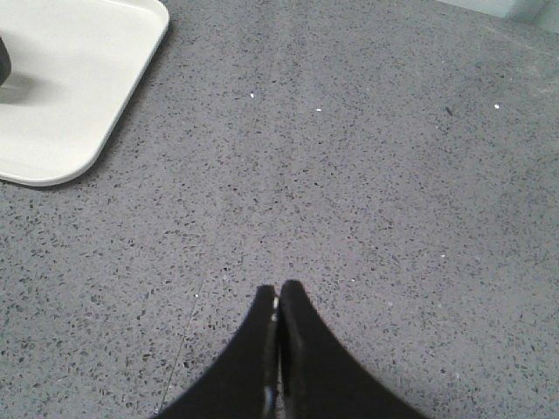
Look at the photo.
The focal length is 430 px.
Measured from the camera, the spot at pixel column 489, row 91 is forty-two centimetres away.
Measured from the camera, the spot at pixel column 396, row 269 is twenty-nine centimetres away.
Measured from the camera, the spot at pixel column 507, row 367 is twenty-seven centimetres away.
Measured from the camera, the spot at pixel column 127, row 401 is twenty-two centimetres away.
Measured from the camera, the spot at pixel column 464, row 247 is thirty-one centimetres away.
